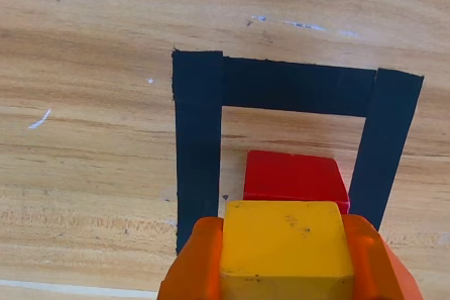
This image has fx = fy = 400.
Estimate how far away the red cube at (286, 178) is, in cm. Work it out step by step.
Actual span ≈ 4.0 cm
Endpoints: (246, 172), (346, 187)
Apparent span = √((346 - 246)² + (187 - 172)²) = 101 px
Depth = focal length · actual span / apparent span = 400 · 4.0 / 101 = 15.8 cm
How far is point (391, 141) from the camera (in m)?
0.177
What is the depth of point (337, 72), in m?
0.161
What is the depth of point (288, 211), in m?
0.139
